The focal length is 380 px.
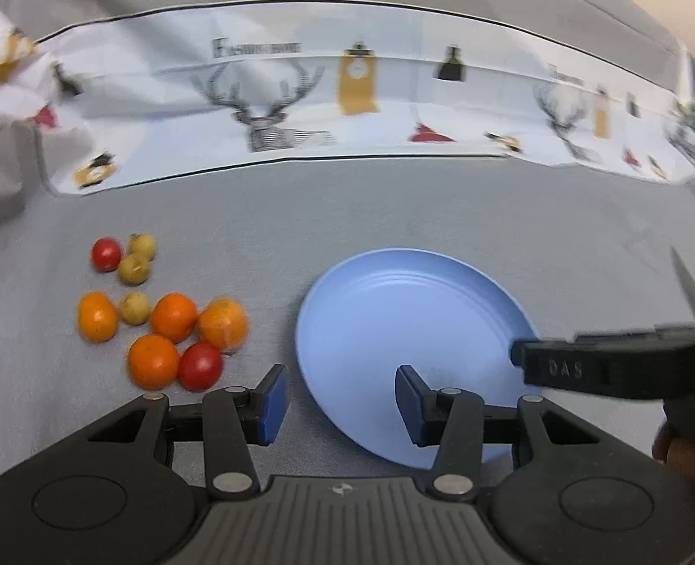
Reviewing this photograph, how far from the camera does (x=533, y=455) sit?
0.07 meters

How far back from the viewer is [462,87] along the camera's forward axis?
57.8cm

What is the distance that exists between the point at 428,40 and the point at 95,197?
544mm

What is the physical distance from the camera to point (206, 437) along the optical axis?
0.243 feet

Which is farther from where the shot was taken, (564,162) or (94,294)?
(564,162)

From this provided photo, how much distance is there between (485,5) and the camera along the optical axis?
0.48 meters

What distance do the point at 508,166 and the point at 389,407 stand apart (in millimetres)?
447

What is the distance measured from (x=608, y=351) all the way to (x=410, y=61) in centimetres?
56.2

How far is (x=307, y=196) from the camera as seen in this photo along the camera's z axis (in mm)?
408

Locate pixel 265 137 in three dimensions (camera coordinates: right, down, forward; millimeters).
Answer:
(-112, -199, 479)

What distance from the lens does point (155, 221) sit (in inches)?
13.79

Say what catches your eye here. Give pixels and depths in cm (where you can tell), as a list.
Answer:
- knife blade (693, 288)
- empty blue plate (380, 308): 31.7 cm

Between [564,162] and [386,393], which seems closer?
[386,393]

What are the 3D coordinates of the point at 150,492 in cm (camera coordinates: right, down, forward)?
(-3.5, 3.7, 5.2)

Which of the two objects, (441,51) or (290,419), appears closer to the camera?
(290,419)

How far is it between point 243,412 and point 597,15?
0.99 m

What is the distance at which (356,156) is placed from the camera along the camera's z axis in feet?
1.56

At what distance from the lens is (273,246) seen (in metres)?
0.35
